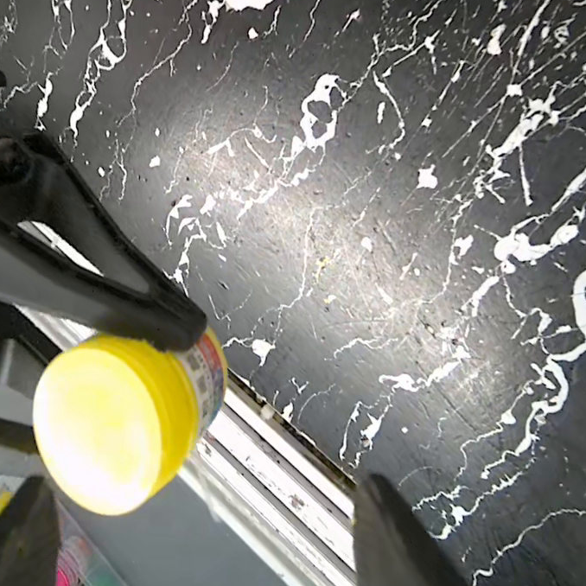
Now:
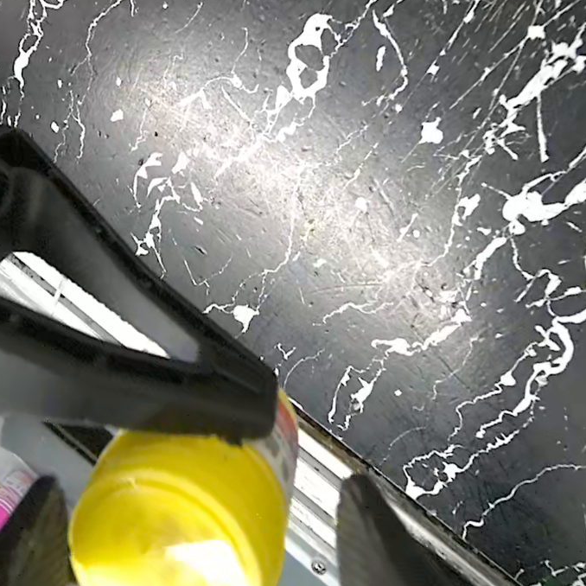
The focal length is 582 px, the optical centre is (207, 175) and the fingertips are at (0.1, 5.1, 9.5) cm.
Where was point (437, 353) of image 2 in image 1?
[440, 390]
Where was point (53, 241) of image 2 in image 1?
[59, 211]
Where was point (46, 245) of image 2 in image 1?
[54, 215]
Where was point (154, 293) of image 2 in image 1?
[126, 253]
